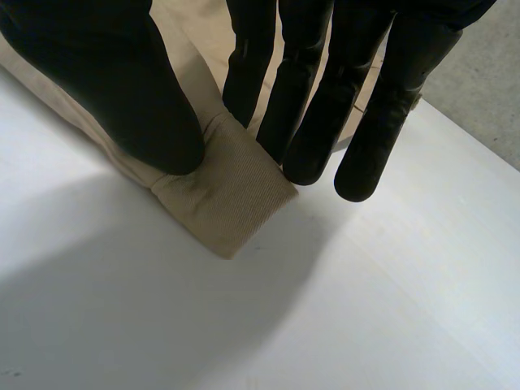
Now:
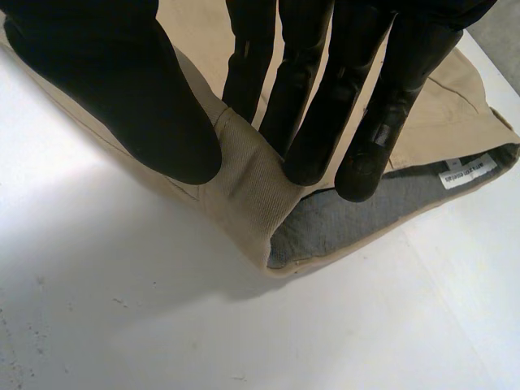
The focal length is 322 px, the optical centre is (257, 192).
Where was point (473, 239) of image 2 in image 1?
[401, 201]
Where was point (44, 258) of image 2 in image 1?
out of view
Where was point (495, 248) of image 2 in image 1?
[427, 207]
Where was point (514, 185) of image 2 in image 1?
[422, 145]
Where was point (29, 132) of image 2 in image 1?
out of view
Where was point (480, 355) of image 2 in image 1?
[461, 343]
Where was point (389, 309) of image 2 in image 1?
[318, 318]
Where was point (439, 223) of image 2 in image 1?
hidden
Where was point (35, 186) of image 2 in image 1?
out of view
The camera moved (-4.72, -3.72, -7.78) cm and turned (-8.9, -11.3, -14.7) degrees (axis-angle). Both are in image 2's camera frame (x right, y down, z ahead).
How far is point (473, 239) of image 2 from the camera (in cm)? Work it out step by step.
In image 1: (401, 201)
Lens distortion: small
Without the rotation = (401, 201) rotated by (8.9, 11.3, 14.7) degrees = (483, 199)
Parallax in y = 199 - 239 = -40 px
Pixels from centre = 199 - 192 = 7 px
Depth = (focal length × move down - pixels from centre × move ahead) / parallax = (322 × (-3.72) - 7 × (-7.78)) / (-40) = (-1197.84 - (-54.46)) / (-40) = -1143.38 / (-40) = 28.6 cm
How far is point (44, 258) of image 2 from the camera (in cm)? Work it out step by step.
In image 1: out of view, so can't triangulate
Depth ≈ 13.2 cm
